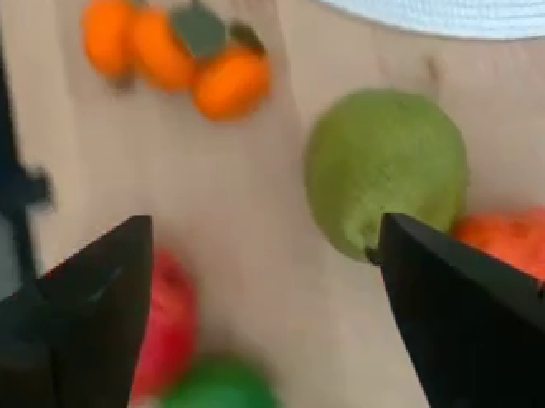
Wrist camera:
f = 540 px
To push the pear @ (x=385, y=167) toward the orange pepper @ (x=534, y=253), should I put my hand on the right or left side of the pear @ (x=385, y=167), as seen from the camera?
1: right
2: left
2

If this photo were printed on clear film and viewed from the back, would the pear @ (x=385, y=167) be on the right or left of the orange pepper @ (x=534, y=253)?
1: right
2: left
1

